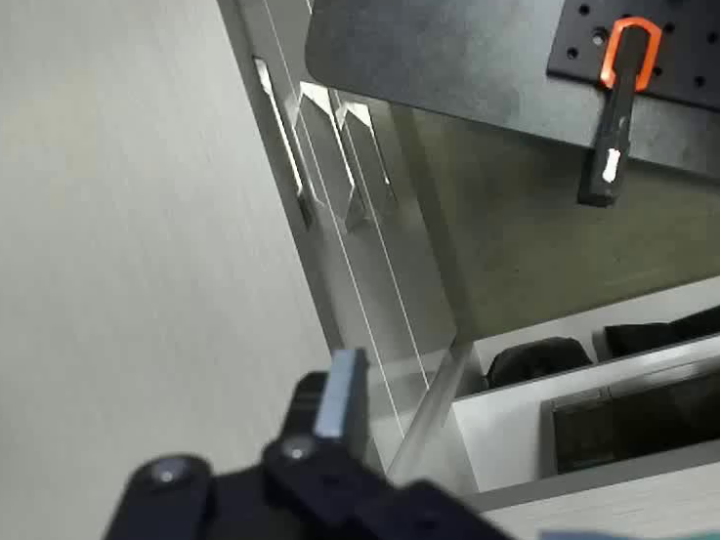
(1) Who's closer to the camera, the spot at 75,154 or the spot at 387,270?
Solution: the spot at 75,154
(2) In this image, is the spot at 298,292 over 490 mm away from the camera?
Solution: yes
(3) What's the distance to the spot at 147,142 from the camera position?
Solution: approximately 665 mm
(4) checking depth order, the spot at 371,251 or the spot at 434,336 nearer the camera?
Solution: the spot at 371,251
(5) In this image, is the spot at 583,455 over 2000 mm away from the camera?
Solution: no
